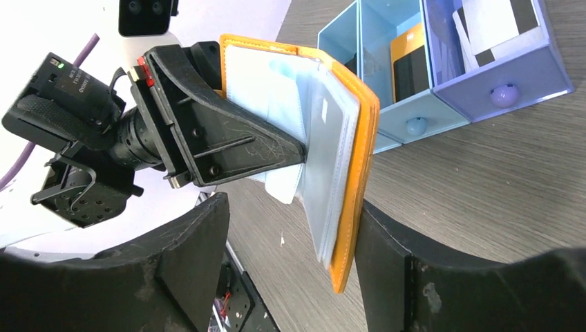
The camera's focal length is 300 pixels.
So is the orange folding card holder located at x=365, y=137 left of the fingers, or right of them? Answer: right
